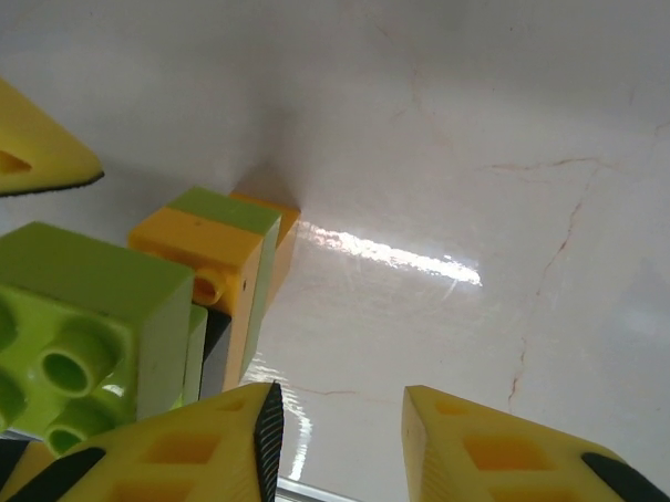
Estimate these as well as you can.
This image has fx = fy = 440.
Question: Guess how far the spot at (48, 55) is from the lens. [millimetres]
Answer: 174 mm.

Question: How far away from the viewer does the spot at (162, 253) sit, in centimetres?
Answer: 11.2 cm.

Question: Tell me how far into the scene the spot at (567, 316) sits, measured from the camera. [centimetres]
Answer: 18.6 cm.

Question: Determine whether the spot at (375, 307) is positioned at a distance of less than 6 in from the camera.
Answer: No.

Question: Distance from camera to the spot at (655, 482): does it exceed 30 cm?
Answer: No.

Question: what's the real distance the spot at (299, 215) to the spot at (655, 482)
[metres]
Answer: 0.223 m.

